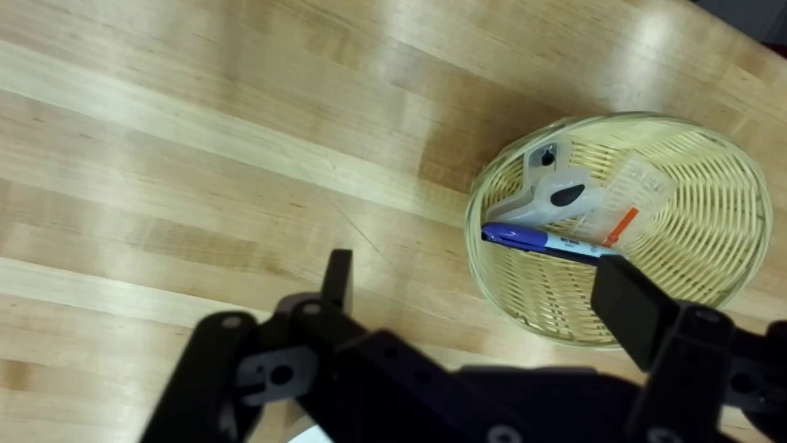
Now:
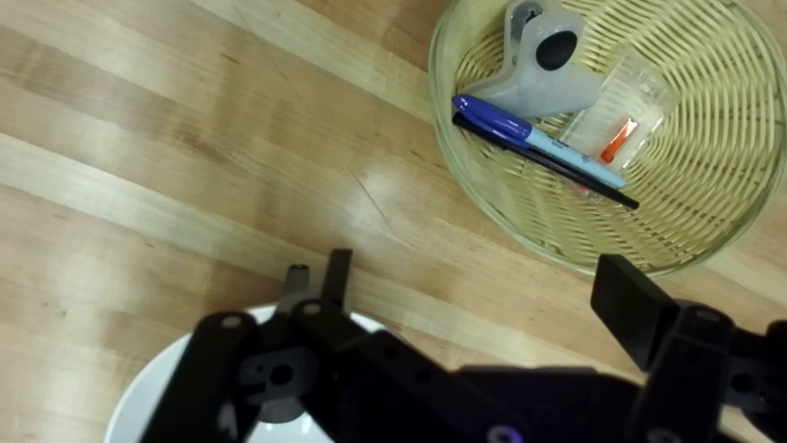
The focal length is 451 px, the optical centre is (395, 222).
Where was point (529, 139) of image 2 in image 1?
[546, 245]
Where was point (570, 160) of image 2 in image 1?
[581, 252]
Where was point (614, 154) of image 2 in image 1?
[619, 234]
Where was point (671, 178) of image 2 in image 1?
[669, 247]
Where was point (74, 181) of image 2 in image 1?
[187, 308]
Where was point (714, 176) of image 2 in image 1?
[705, 250]
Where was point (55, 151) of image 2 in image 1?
[170, 290]
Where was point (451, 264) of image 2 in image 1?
[483, 327]
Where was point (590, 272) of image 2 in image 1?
[597, 349]
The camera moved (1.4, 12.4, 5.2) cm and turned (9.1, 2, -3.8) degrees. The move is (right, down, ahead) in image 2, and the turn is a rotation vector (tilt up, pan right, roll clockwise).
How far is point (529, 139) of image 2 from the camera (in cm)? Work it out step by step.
Same point in image 1: (546, 245)
Lens distortion: small
With the camera's turn undone = (546, 245) rotated by (-9.1, -2, 3.8) degrees = (528, 327)
Shift in y = 327 - 139 = 188 px
Pixels from centre = 327 - 222 = 105 px
Depth = (focal length * move down - pixels from centre * move ahead) / shift = (451 * 12.4 - 105 * 5.2) / 188 = (5592.4 - 546) / 188 = 5046.4 / 188 = 26.8 cm
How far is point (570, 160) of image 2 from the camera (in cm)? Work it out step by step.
Same point in image 1: (581, 252)
Lens distortion: small
With the camera's turn undone = (581, 252) rotated by (-9.1, -2, 3.8) degrees = (562, 336)
Shift in y = 336 - 160 = 176 px
Pixels from centre = 336 - 222 = 114 px
Depth = (focal length * move down - pixels from centre * move ahead) / shift = (451 * 12.4 - 114 * 5.2) / 176 = (5592.4 - 592.8) / 176 = 4999.6 / 176 = 28.4 cm
